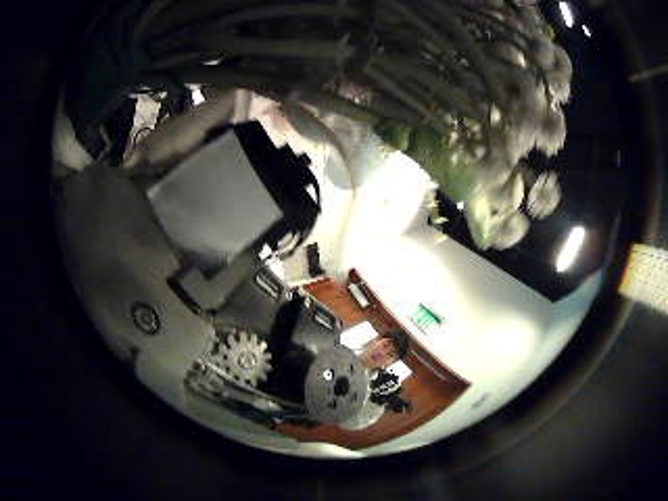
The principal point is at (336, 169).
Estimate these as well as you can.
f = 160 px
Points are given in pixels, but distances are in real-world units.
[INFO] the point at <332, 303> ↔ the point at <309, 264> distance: 49 centimeters
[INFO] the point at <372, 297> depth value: 124 centimeters
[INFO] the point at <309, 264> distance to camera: 139 centimeters
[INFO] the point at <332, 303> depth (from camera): 128 centimeters
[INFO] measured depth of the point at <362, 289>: 140 centimeters
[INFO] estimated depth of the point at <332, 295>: 137 centimeters
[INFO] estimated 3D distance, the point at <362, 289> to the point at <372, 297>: 18 centimeters
